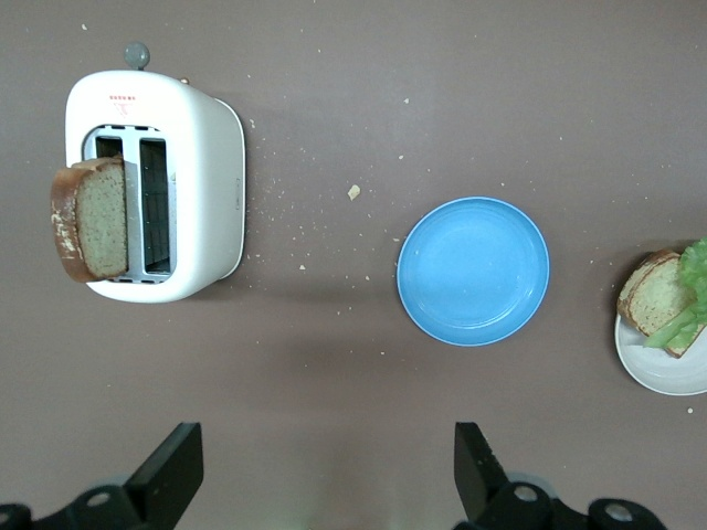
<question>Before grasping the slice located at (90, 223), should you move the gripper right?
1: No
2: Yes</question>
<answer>1</answer>
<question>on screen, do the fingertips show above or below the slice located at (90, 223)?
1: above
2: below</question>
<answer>2</answer>
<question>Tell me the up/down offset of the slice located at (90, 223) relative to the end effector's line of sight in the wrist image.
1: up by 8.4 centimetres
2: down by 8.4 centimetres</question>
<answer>1</answer>
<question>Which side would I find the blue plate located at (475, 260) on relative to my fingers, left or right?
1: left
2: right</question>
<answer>2</answer>
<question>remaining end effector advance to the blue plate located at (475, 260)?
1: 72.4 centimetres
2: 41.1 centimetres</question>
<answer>2</answer>
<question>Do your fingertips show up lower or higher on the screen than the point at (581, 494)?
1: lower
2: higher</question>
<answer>2</answer>
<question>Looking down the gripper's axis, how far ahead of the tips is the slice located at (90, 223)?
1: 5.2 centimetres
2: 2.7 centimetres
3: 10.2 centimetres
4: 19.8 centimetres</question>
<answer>4</answer>
